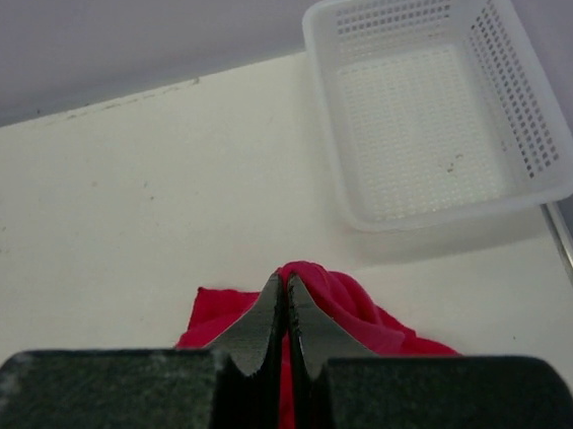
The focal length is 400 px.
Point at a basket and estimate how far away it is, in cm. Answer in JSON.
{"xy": [434, 109], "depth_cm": 58.1}
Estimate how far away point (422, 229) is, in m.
0.530
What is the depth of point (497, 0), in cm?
51.3
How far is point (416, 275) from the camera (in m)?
0.512
